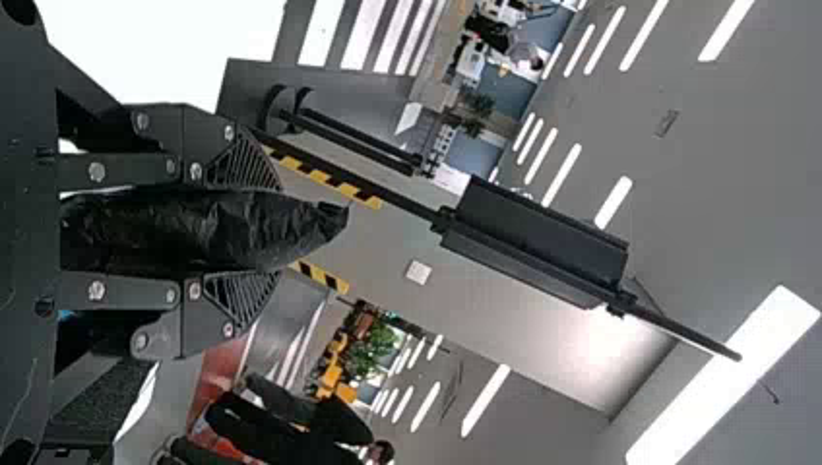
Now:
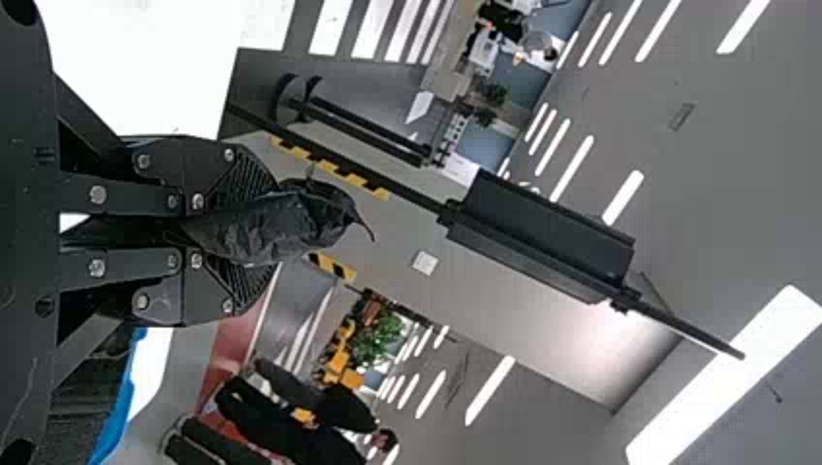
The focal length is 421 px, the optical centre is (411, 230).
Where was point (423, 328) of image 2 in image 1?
[416, 339]
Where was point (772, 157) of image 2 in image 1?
[757, 161]
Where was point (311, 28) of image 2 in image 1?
[300, 39]
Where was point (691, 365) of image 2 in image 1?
[687, 368]
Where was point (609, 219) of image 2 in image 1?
[600, 225]
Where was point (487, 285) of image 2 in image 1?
[481, 293]
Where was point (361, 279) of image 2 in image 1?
[353, 292]
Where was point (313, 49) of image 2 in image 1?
[302, 60]
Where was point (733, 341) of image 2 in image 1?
[728, 342]
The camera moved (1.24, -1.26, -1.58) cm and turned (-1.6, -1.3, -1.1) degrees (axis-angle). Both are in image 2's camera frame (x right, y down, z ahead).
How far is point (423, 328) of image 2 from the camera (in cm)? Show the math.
In image 1: (416, 339)
Lens distortion: small
Corrected for the turn = (416, 339) rotated by (1.6, 1.3, 1.1) degrees = (424, 327)
Shift in x = 424 − 423 = 1 px, too small to triangulate
Depth by eye ≈ 802.0 cm
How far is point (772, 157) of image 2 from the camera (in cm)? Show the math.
In image 1: (757, 161)
Lens distortion: small
Corrected for the turn = (757, 161) rotated by (1.6, 1.3, 1.1) degrees = (776, 154)
Shift in x = 776 − 772 = 4 px, too small to triangulate
Depth by eye ≈ 241.6 cm
